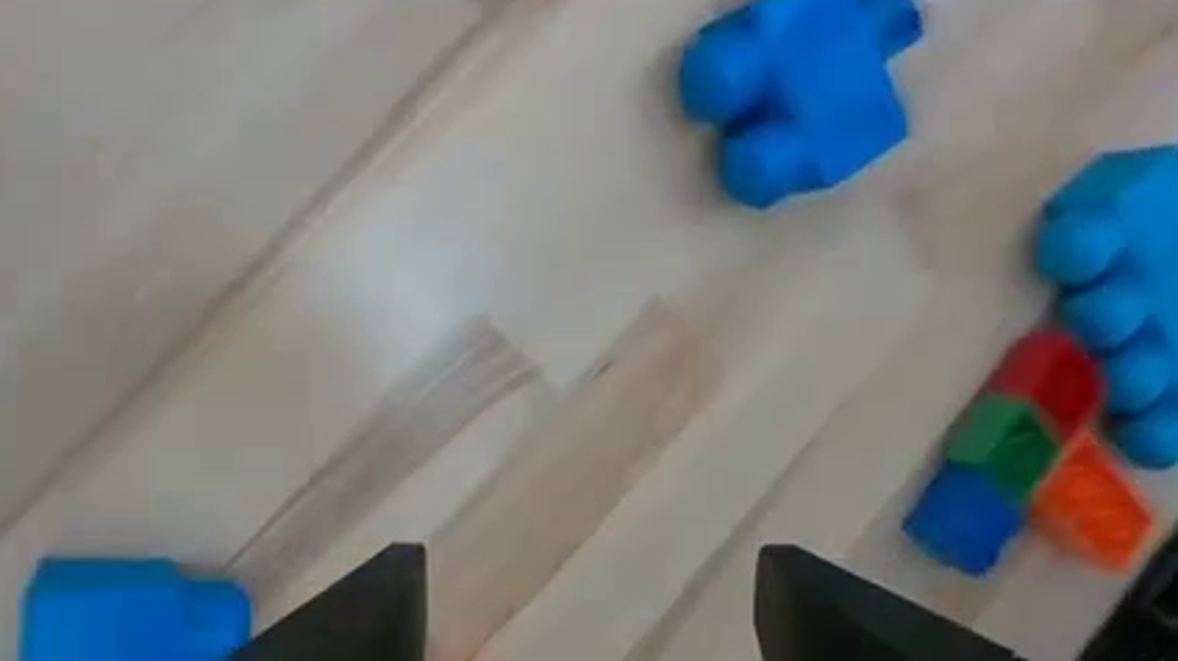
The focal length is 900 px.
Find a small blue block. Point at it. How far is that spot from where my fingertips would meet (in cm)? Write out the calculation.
Where the fingertips would meet: at (597, 579), depth: about 11.0 cm
Small blue block: at (965, 520), depth: about 34.6 cm
Ahead = object depth - fingertip depth = 34.6 - 11.0 = 23.6 cm
Right of the fingertips: about 16.5 cm
Down from the fingertips: about 1.9 cm
Straight-line distance = sqrt(ahead^2 + right^2 + down^2) = sqrt(23.6^2 + 16.5^2 + 1.9^2) = 28.9 cm
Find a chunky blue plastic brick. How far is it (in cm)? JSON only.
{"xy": [787, 79], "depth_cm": 27.9}
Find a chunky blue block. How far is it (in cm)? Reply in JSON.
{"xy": [1126, 245], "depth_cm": 34.1}
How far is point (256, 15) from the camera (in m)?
0.25
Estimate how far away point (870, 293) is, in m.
0.34
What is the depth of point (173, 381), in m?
0.26
